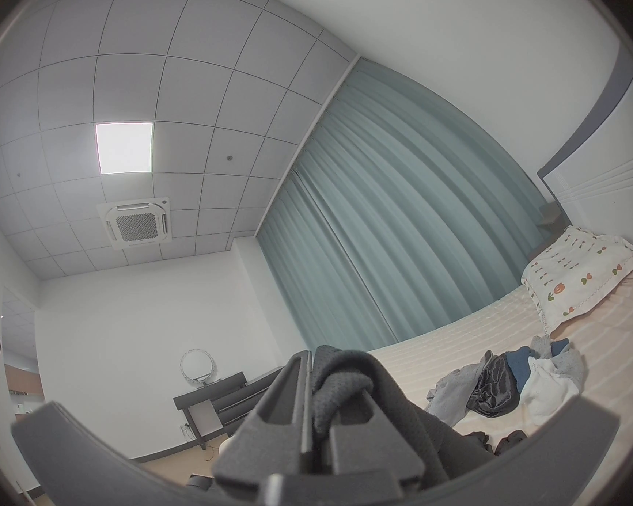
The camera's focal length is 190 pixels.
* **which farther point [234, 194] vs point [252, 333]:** point [252, 333]
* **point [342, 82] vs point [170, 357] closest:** point [342, 82]
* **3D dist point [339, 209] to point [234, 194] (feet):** 5.1
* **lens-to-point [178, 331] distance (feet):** 7.7
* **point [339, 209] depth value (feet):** 6.8
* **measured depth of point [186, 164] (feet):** 5.7
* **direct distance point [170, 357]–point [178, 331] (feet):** 1.3
